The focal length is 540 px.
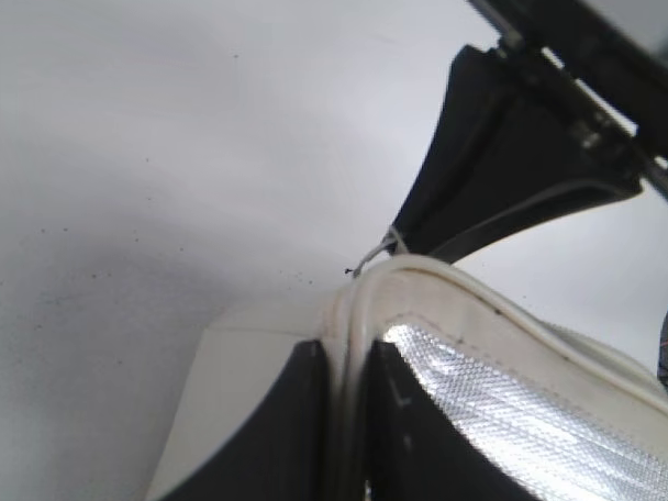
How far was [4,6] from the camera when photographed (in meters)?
0.262

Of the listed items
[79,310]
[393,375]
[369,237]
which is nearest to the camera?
[393,375]

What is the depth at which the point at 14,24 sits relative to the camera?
0.261m

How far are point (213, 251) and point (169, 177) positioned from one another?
0.043 metres

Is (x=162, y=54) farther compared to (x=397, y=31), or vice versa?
(x=397, y=31)

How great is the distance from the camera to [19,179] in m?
0.247

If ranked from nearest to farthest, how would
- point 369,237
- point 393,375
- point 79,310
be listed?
point 393,375 → point 79,310 → point 369,237

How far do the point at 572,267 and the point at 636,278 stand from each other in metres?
0.050

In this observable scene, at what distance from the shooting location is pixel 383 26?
0.328 metres

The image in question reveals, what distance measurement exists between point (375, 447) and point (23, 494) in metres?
0.193

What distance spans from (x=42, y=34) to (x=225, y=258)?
14.2 centimetres

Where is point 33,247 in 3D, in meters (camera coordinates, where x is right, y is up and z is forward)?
(-0.134, 0.001, 0.243)

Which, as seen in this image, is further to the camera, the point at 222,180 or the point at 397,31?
the point at 397,31

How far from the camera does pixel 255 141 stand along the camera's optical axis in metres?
0.285

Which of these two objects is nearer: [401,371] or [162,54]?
[401,371]

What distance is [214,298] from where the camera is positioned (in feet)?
0.858

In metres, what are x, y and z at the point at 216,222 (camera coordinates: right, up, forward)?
(-0.058, 0.014, 0.270)

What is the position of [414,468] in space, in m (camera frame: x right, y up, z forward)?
(0.011, -0.029, 0.073)

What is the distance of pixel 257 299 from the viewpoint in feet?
0.877

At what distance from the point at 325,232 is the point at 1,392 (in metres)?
0.161

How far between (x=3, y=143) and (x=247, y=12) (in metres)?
0.142

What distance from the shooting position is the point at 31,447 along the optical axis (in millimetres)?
228

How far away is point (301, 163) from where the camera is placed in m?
0.291
